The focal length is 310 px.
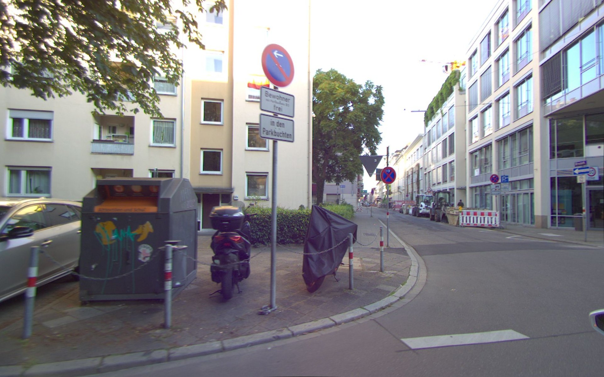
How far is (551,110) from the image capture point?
1828 cm

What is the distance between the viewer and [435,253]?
9.08 meters

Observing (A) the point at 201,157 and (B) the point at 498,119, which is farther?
(B) the point at 498,119

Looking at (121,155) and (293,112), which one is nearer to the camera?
(293,112)

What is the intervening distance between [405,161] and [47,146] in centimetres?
7145

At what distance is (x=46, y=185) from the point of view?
1626cm

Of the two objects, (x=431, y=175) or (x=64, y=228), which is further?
(x=431, y=175)

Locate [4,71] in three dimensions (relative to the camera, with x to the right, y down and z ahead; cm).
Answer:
(-454, -174, 469)

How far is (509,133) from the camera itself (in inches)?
908

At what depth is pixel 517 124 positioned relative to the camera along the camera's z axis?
21314mm

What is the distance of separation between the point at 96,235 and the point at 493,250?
32.9ft

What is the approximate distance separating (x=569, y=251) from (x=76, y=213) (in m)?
12.2

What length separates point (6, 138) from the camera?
607 inches

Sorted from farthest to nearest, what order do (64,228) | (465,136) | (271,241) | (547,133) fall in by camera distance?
(465,136), (547,133), (271,241), (64,228)

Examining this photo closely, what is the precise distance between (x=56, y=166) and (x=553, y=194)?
91.2 ft

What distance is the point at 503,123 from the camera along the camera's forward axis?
23.4 metres

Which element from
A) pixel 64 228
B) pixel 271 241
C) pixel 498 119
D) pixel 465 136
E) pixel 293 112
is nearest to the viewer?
pixel 293 112

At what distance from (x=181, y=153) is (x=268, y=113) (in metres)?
14.4

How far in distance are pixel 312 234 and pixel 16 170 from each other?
18.6 metres

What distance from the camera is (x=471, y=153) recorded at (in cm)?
3149

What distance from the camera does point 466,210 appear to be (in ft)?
66.0

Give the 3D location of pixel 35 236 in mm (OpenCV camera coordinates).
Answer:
(-3995, 650, 4609)

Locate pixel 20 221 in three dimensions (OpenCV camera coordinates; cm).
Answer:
(-449, 46, 491)
